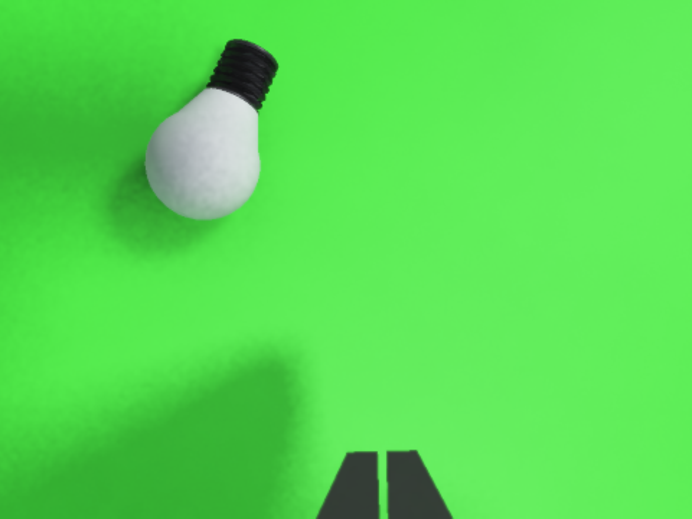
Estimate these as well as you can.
1. Pixel [95, 287] closer than pixel [691, 64]?
Yes
2. Report the depth value at the bulb at pixel [214, 139]. Roughly is fine.
That's 13 cm.
3. Check: pixel [95, 195] nearer than 40 cm to camera?
Yes
